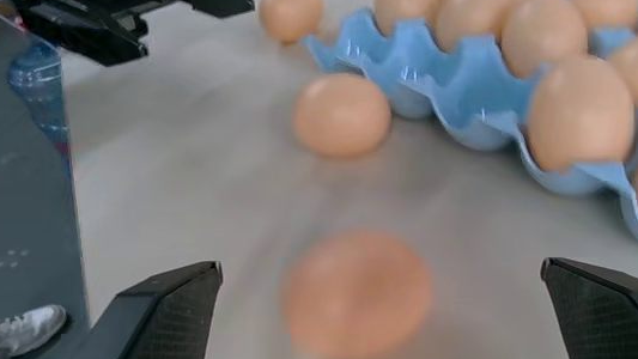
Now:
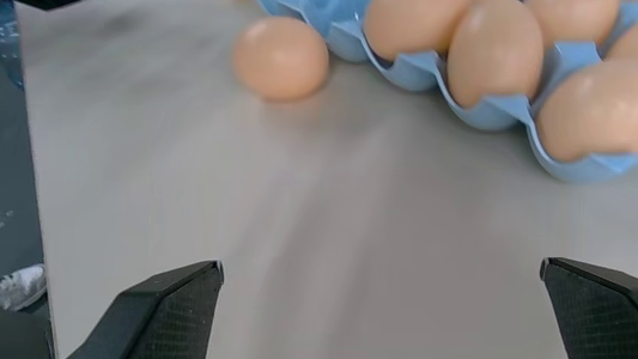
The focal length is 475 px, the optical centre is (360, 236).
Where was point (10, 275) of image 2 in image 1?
[20, 316]
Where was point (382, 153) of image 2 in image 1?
[453, 219]
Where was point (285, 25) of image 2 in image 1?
[348, 82]
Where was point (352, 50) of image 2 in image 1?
[415, 108]
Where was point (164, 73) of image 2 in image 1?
[211, 126]
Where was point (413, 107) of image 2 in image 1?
[481, 168]
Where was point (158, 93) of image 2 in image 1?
[206, 148]
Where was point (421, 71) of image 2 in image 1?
[499, 133]
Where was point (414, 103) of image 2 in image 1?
[483, 164]
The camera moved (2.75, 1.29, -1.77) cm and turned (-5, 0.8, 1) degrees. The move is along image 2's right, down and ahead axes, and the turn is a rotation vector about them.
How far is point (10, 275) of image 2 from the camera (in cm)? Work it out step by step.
In image 1: (20, 316)
Lens distortion: small
Corrected for the turn = (20, 316) rotated by (5, -0.8, -1) degrees = (15, 280)
Shift in x = 15 − 10 = 5 px, too small to triangulate
Depth by eye ≈ 100.3 cm
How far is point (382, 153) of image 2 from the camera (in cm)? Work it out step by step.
In image 1: (453, 219)
Lens distortion: small
Corrected for the turn = (453, 219) rotated by (5, -0.8, -1) degrees = (446, 176)
Shift in x = 446 − 382 = 64 px
Pixels from centre = 446 − 360 = 86 px
Depth = (focal length × move right − pixels from centre × move ahead) ÷ shift = (475 × 2.75 − 86 × (-1.77)) ÷ 64 = (1306.25 − (-152.22)) ÷ 64 = 1458.47 ÷ 64 = 22.8 cm
